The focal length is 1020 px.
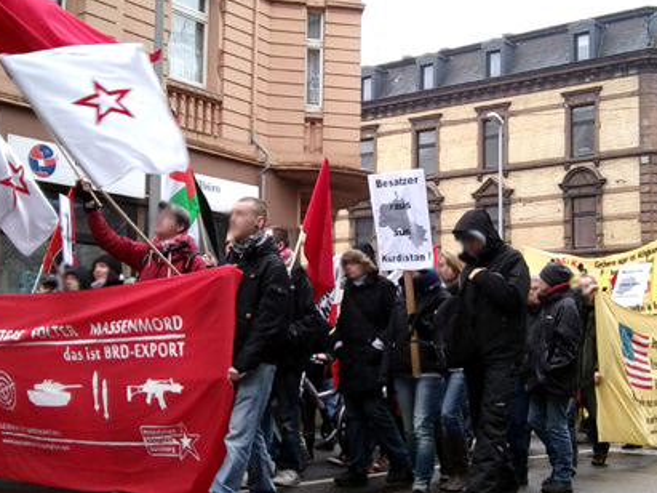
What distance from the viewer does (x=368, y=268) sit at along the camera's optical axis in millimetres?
8426

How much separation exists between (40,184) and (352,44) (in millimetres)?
7808

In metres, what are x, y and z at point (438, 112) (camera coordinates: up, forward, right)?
(6.45, 49.41, 5.33)

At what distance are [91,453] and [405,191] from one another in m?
3.34

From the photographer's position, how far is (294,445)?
8555mm

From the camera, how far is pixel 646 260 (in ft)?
53.8

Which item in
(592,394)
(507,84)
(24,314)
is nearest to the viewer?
(24,314)

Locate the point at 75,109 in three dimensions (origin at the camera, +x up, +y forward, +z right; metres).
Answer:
(0.90, 6.79, -1.67)

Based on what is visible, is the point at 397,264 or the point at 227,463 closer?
the point at 227,463

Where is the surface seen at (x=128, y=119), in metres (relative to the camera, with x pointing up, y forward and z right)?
(0.85, 6.90, -1.34)

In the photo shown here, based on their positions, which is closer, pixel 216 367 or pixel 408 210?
pixel 216 367

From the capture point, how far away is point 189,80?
18.4 meters

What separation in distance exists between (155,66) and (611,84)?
108ft

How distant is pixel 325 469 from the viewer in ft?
31.6

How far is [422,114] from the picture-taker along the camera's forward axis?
164 feet

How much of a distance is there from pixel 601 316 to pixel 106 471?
18.9 feet

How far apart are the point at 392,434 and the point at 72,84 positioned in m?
3.80

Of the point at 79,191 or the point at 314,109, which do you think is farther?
the point at 314,109

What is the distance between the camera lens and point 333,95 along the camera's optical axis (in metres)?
20.4

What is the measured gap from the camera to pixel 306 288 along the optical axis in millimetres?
7232

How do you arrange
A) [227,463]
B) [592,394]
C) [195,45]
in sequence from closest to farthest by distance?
[227,463] → [592,394] → [195,45]

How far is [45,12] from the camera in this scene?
7.39 metres

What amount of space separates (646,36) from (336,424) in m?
37.7
